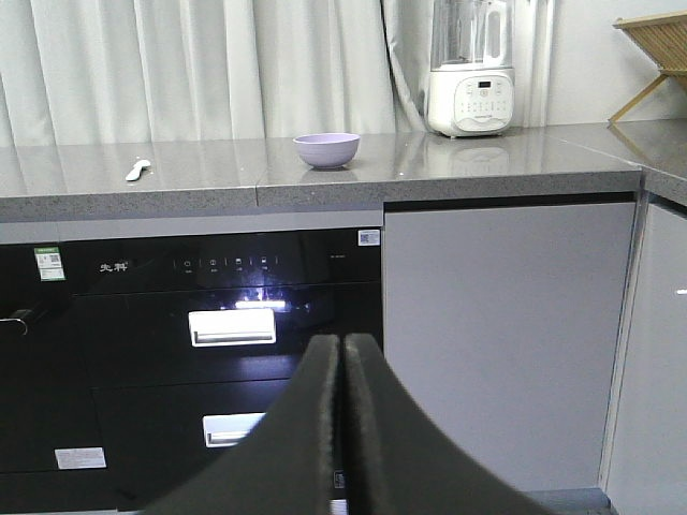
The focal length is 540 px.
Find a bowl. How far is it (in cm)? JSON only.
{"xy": [330, 149], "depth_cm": 101.8}
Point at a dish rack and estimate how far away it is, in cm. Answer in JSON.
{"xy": [659, 34], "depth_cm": 129.8}
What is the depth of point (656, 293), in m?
0.94
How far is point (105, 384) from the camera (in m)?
1.09
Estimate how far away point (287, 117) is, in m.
1.56
